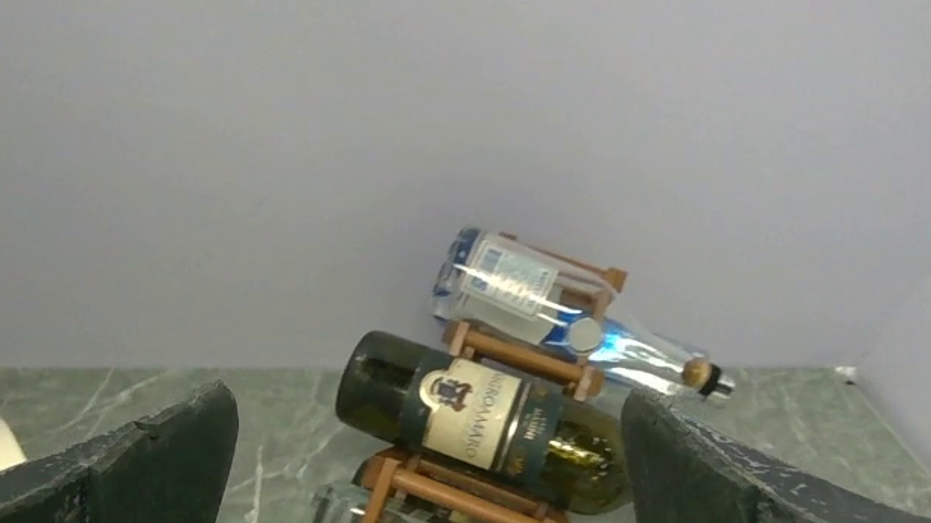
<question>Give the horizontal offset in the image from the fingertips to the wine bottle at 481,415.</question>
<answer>right 0.023 meters</answer>
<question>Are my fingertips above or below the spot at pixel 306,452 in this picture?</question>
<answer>above</answer>
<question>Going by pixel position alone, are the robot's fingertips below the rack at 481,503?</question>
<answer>no</answer>
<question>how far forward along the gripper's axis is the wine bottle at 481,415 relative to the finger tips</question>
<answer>0.146 meters</answer>
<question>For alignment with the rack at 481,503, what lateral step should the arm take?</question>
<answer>right 0.023 meters</answer>
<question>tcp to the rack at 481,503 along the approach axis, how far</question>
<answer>0.087 meters</answer>
